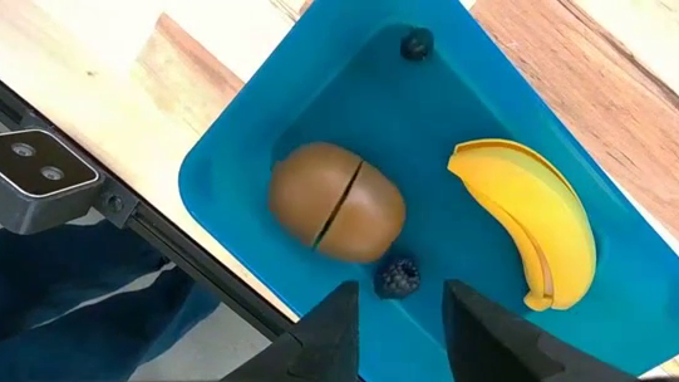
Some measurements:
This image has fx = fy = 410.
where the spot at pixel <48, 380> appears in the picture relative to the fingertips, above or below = below
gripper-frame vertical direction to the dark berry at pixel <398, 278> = down
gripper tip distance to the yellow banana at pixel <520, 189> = 0.09 m
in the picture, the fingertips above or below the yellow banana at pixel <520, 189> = below
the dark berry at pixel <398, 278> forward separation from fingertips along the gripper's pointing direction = 0.09 m
